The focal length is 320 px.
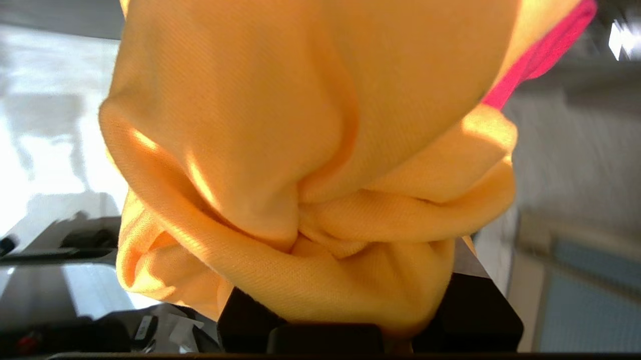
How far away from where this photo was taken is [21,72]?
670 mm

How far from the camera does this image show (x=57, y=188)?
69.5 cm

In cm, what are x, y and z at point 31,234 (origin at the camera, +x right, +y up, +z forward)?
(-63.3, -11.7, 69.1)

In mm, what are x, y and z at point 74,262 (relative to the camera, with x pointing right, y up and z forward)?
(-391, -130, 502)

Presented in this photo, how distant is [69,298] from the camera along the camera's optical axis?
19.78 inches

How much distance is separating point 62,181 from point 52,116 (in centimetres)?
14.0

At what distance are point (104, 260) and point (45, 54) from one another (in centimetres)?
49.1

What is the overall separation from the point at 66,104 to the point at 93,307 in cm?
45.3

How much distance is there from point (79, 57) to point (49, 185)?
0.29 m

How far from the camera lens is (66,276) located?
497mm

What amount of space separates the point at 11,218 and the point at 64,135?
8.25 inches

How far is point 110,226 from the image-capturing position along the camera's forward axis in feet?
2.36

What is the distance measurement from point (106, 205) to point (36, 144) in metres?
0.19

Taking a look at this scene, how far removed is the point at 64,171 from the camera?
2.280 feet

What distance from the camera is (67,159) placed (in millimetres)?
695

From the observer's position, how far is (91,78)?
2.279ft

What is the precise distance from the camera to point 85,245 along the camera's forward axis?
689 mm

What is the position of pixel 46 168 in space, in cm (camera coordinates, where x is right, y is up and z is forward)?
(-59.6, 2.5, 68.8)
